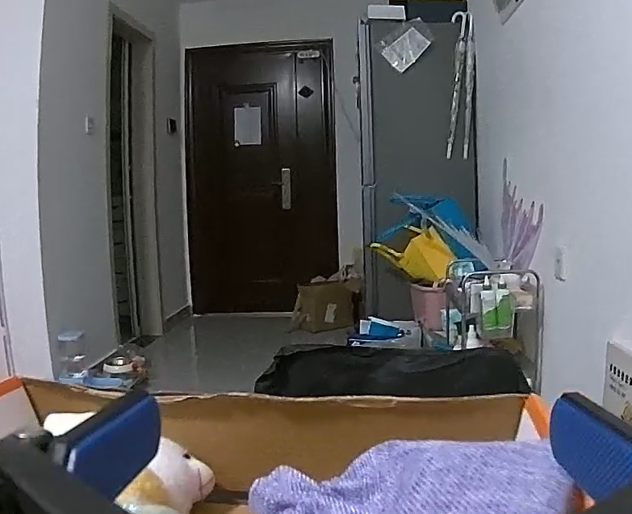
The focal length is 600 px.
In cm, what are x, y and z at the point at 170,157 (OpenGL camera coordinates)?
(-110.3, 74.9, -442.3)

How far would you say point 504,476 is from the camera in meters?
0.18

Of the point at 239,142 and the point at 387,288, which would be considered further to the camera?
the point at 239,142

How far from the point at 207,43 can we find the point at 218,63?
0.637 feet

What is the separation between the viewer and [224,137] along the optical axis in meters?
4.66

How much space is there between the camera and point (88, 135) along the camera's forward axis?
3052mm

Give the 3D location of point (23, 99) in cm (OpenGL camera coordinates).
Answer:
(-134.9, 71.2, -246.3)

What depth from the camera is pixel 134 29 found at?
3603 millimetres

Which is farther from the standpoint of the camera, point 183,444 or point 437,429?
point 183,444

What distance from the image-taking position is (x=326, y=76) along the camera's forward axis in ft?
14.95

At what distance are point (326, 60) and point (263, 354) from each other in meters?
2.37

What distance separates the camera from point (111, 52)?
3.42 m

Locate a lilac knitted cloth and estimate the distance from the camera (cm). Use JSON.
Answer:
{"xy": [421, 497], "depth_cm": 18.4}

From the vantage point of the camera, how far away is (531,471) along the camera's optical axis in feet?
0.59

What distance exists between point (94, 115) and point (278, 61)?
6.164 ft

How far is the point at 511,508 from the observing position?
163 mm

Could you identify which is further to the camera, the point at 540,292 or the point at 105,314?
the point at 105,314

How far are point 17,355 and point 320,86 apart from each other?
304.1cm
